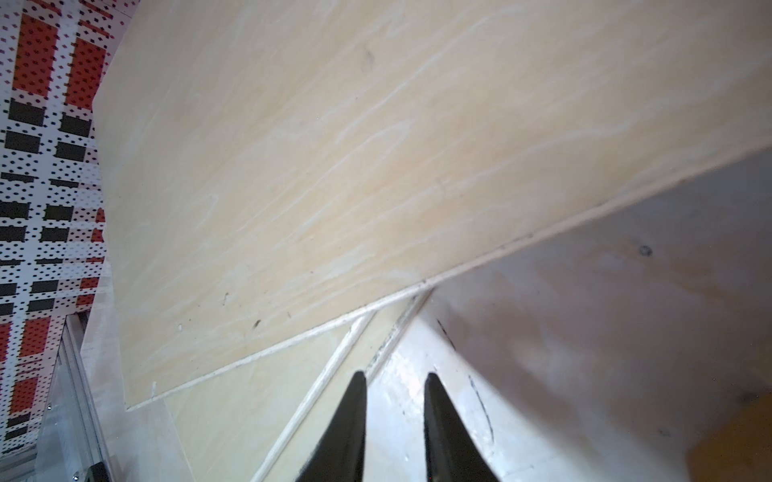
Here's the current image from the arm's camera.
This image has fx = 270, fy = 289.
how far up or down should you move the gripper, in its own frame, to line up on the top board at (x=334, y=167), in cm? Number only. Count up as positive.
6.2
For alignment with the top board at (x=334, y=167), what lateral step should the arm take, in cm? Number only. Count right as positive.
-2.3
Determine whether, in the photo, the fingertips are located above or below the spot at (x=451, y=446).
Above
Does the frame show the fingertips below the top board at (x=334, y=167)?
Yes
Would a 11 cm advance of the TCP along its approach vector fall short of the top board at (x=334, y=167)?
No
